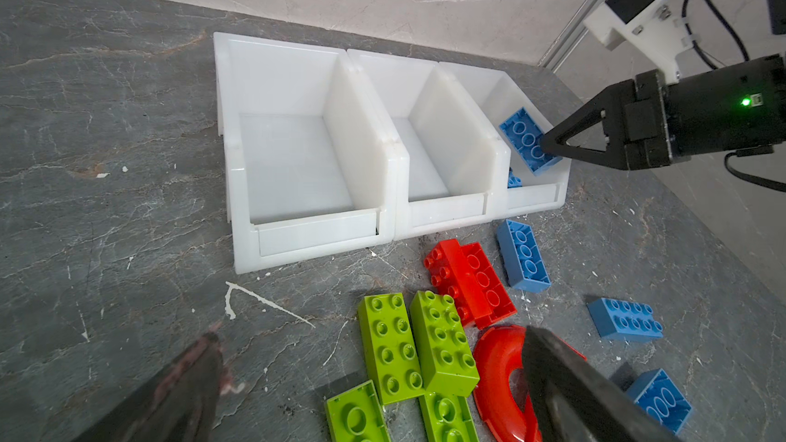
Query: If this photo were flipped top-to-bottom, on which side of centre would the blue lego near (x=522, y=260) be: left or right?
Result: right
Query: To slide the small blue brick near (x=519, y=128) away from the centre of the photo, which side of it should I push, right or left?
Result: left
Query: If I flick the blue lego near (x=522, y=260) sideways toward whichever left-or-right border of the image is closest, does it go left or right?
Result: right
